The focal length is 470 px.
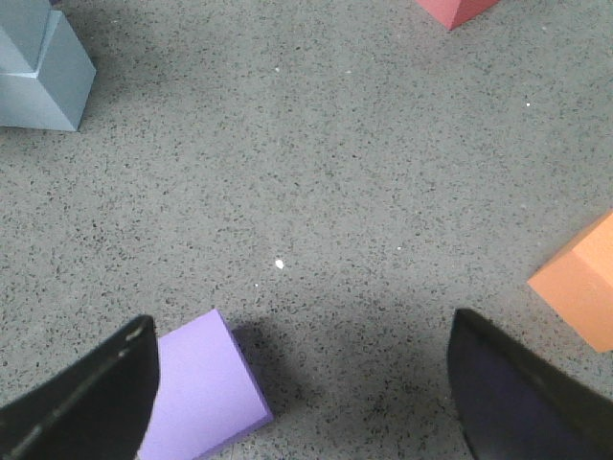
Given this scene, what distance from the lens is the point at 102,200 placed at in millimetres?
340

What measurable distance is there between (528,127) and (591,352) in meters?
0.17

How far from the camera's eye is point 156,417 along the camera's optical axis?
0.23 meters

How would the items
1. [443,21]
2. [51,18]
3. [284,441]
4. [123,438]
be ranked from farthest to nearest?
[443,21]
[51,18]
[284,441]
[123,438]

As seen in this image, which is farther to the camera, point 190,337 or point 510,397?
point 190,337

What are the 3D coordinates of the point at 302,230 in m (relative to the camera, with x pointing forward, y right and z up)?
(0.332, -0.001, -0.008)

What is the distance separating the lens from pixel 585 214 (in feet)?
1.11

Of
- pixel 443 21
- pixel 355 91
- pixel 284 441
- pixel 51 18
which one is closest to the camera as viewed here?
pixel 284 441

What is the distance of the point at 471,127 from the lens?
0.37m

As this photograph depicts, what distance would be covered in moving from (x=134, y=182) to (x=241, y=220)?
0.09m

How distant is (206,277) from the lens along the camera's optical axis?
1.041 feet

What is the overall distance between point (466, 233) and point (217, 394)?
0.20 metres

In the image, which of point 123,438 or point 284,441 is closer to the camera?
point 123,438

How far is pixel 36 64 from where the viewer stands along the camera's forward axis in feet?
1.03

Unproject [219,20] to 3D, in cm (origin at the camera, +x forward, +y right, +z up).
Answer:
(41.2, -7.3, 17.2)

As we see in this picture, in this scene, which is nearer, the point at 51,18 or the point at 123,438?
the point at 123,438

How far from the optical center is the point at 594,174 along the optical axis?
353 mm

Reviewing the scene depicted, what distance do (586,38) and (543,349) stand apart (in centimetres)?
27.6

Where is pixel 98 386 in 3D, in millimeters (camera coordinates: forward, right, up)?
(84, -36, -29)

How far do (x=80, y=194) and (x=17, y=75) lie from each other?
0.282ft

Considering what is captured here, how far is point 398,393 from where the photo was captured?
0.949ft

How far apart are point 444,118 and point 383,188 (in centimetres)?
8.1

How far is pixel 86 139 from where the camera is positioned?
361mm
